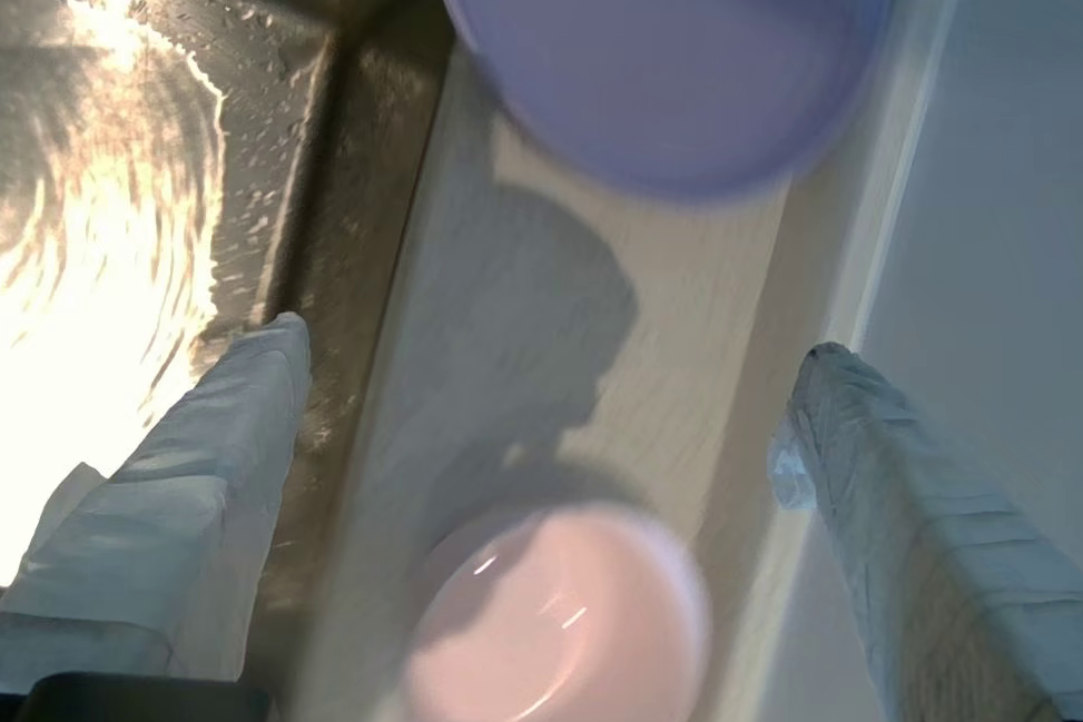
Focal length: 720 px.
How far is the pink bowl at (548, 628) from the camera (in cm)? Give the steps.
Real span ~ 12.3 cm
Edge pixels: (417, 622), (708, 637)
Span in pixels = sqrt((708 - 417)**2 + (637 - 622)**2) = 291 px
Distance = focal length * real span / span in pixels = 720 * 12.3 / 291 = 30.4 cm
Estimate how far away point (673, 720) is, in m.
0.313
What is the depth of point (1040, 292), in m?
0.236
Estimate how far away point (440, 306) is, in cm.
28.6
